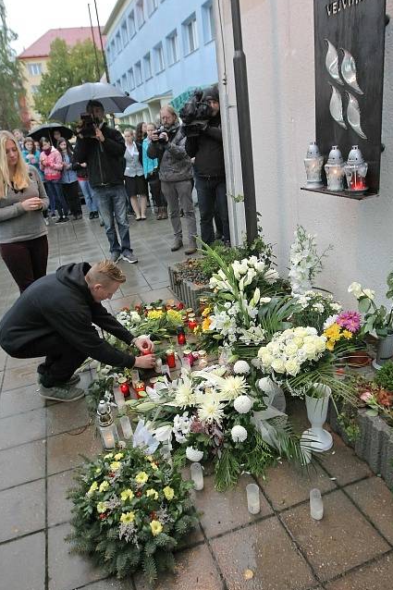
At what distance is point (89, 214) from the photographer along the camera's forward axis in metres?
10.6

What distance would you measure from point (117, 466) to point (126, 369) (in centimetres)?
127

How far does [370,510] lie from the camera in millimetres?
2208

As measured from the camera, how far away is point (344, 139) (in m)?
2.77

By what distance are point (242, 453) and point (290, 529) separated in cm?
45

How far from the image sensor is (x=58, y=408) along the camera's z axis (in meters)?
3.32

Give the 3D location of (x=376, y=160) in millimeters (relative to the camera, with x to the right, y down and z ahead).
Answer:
(1034, -773, 2537)

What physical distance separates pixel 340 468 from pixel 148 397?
123 cm

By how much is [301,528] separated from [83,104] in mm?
5968

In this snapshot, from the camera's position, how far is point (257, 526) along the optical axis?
2.20 meters

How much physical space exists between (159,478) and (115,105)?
570cm

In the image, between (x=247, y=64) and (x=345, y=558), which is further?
(x=247, y=64)

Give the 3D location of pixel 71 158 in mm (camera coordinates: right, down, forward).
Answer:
(-2888, -3158, 10121)

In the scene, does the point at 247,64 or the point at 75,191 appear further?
the point at 75,191

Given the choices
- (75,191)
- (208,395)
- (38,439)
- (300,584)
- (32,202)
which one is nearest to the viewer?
(300,584)

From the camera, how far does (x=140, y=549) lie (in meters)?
1.98

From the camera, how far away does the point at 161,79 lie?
67.9 ft

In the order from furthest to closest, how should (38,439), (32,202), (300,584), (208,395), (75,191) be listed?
(75,191) → (32,202) → (38,439) → (208,395) → (300,584)

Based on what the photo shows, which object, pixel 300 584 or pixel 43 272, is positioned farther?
pixel 43 272

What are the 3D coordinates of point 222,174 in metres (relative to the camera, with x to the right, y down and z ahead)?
(0.31, -1.43, 5.21)

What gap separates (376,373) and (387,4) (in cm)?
205

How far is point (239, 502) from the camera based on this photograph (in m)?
2.35

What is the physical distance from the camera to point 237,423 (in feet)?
8.02
